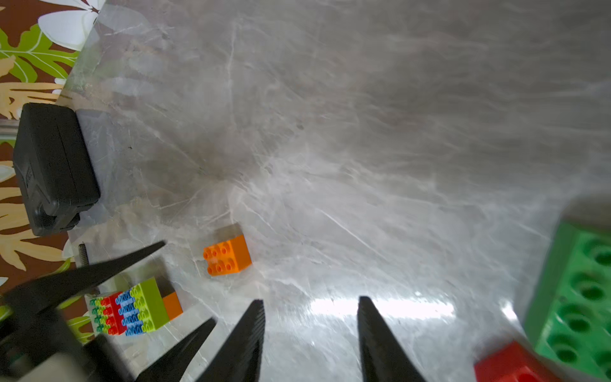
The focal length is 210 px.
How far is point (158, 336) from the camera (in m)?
0.378
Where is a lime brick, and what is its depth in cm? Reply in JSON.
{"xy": [153, 317], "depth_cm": 29.4}
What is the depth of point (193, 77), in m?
0.243
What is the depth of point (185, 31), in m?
0.240
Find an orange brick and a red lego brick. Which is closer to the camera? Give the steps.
Orange brick: at (228, 256), depth ~ 22.5 cm
Red lego brick: at (512, 365), depth ~ 12.2 cm
Depths: 12.2 < 22.5
Closer to the camera: red lego brick
